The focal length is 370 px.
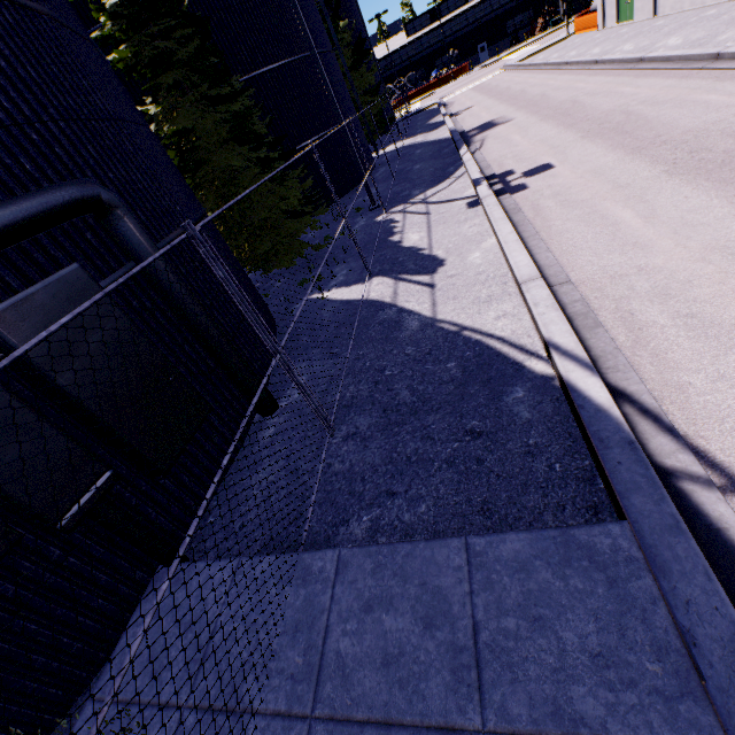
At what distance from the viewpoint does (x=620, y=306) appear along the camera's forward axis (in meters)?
5.00

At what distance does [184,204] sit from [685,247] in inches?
328

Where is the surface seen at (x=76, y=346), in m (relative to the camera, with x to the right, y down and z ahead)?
(-3.01, -0.22, 3.79)

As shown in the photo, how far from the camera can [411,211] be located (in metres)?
12.7

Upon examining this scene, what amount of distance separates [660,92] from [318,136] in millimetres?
13613

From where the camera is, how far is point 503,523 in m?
3.56

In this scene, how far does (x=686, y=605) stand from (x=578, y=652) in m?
0.73

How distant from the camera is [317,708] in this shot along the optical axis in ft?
8.95

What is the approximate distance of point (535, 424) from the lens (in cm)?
437

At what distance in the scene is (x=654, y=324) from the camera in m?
4.52

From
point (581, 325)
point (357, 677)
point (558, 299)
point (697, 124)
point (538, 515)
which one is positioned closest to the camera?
point (357, 677)

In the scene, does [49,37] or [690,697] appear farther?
[49,37]

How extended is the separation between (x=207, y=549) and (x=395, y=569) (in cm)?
263

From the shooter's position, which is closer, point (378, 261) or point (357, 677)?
point (357, 677)

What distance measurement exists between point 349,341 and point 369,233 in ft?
21.3

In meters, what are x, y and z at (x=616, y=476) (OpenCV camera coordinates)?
(2.08, 0.91, 3.08)

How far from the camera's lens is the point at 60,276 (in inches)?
149

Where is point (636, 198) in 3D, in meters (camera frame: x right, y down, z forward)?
(5.15, -3.24, 7.03)

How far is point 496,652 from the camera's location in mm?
2545

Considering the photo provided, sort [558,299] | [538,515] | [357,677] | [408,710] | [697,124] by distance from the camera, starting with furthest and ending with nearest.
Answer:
[697,124] → [558,299] → [538,515] → [357,677] → [408,710]

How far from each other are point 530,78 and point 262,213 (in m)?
25.8

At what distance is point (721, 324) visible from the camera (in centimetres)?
412

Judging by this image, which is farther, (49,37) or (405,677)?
(49,37)
